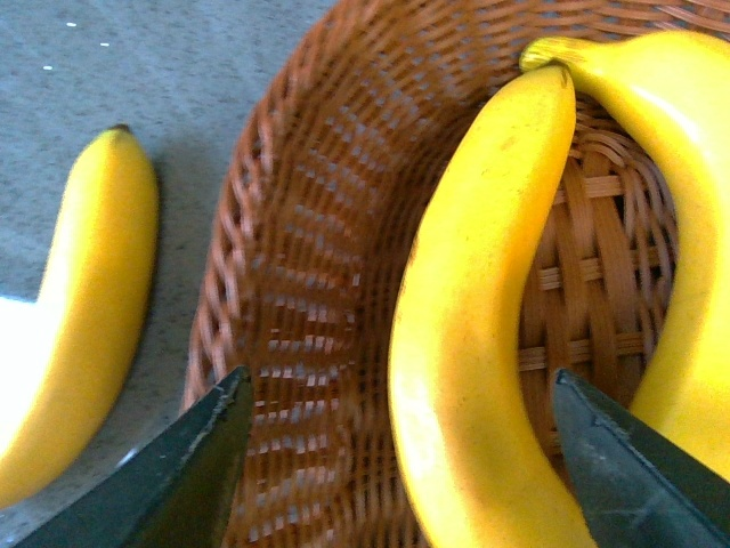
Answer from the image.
the point at [61, 162] range from camera:
0.252 m
viewer distance to the point at [137, 490]:
0.063 m
depth at the point at [59, 392]:
0.182 m
the point at [42, 188] depth from viewpoint:
0.250 m
the point at [84, 399] camera distance:
0.190 m
distance camera to the point at [536, 515]:
0.116 m
estimated 3D distance, the point at [59, 392] to the point at [61, 162]:
0.139 m
the point at [487, 391] observed depth:
0.126 m
